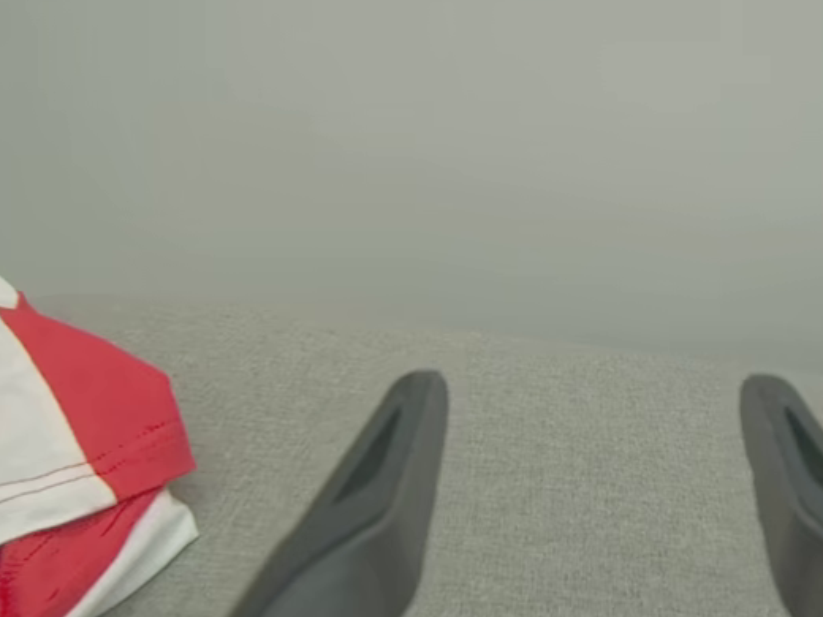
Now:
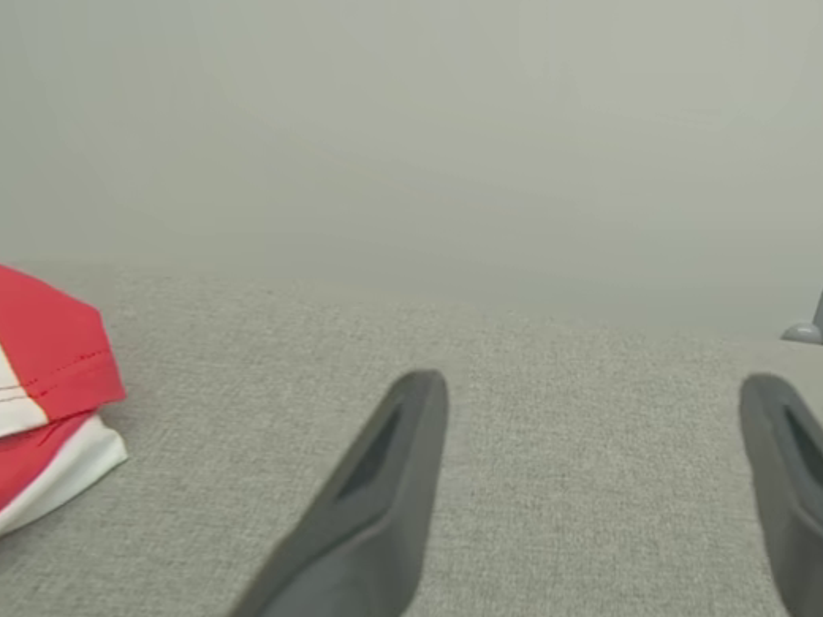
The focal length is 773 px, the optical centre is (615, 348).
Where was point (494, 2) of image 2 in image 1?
[553, 19]
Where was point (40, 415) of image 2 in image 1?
[108, 495]
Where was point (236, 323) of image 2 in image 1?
[301, 371]
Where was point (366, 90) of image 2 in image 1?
[419, 110]
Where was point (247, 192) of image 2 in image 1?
[296, 212]
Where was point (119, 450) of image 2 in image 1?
[190, 526]
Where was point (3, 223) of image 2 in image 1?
[51, 242]
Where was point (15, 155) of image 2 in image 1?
[62, 174]
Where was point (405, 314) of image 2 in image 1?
[475, 358]
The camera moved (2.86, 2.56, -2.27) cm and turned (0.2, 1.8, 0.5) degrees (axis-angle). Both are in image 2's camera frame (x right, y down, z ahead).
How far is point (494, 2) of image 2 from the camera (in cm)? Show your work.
In image 1: (553, 19)
Lens distortion: small
With the camera's turn undone = (553, 19) rotated by (-0.2, -1.8, -0.5) degrees = (526, 22)
Parallax in x = 526 - 494 = 32 px
Pixels from centre = 526 - 615 = -89 px
Depth = (focal length × move right - pixels from centre × move ahead) / parallax = (773 × 2.86 - (-89) × (-2.27)) / 32 = (2210.78 - 202.03) / 32 = 2008.75 / 32 = 62.8 cm
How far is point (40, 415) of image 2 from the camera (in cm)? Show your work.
In image 1: (108, 495)
Lens distortion: too large to triangulate
Depth ≈ 25.7 cm
